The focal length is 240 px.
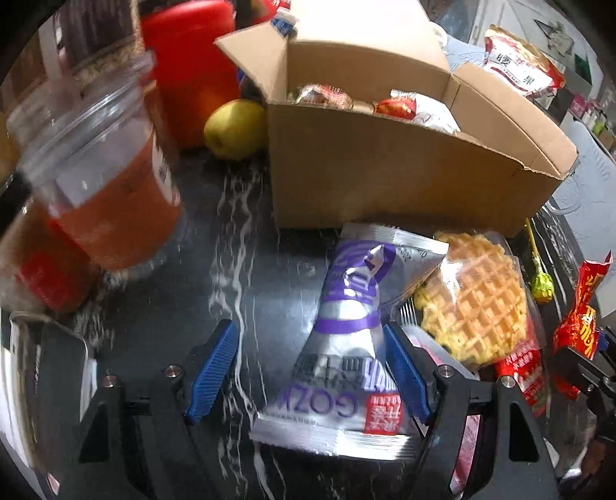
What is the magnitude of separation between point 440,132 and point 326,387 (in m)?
0.12

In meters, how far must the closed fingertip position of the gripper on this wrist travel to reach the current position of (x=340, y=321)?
0.05

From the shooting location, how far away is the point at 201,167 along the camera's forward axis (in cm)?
18.7

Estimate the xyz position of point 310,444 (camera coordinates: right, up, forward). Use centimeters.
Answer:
(0.1, -6.3, 6.3)

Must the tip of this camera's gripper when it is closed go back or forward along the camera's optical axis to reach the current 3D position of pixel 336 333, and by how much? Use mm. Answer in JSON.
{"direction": "back", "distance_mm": 45}

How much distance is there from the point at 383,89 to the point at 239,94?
199mm

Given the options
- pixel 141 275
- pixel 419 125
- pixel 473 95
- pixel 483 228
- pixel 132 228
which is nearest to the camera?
pixel 419 125

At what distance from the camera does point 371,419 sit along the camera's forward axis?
0.07 meters

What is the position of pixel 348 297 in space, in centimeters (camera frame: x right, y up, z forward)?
(1.6, -1.5, 9.2)

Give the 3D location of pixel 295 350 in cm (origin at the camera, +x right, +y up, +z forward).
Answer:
(-0.6, -4.7, 11.8)

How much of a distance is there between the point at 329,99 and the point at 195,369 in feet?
0.78

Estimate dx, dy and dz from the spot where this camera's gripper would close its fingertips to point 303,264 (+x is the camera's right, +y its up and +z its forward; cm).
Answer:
(-0.2, 3.2, 1.4)

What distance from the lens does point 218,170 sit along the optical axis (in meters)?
0.18

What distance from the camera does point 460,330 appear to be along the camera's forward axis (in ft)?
0.34

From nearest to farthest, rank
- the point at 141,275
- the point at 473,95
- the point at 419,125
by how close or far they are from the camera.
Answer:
the point at 419,125 → the point at 141,275 → the point at 473,95

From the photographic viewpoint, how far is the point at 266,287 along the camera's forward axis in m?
0.14

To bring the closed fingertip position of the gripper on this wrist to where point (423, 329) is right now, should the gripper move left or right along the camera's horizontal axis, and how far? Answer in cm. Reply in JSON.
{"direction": "right", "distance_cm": 6.5}

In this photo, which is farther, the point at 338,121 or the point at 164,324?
the point at 164,324

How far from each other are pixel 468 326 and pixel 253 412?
0.12 meters

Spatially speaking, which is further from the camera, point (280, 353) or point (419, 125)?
point (280, 353)

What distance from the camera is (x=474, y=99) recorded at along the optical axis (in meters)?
0.19

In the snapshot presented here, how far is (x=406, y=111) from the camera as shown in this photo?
18.5 centimetres

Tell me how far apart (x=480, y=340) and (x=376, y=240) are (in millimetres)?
81

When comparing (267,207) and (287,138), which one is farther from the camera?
(267,207)

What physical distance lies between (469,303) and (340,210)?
0.308 ft

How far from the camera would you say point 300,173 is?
11.4 cm

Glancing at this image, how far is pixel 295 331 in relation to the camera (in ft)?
0.41
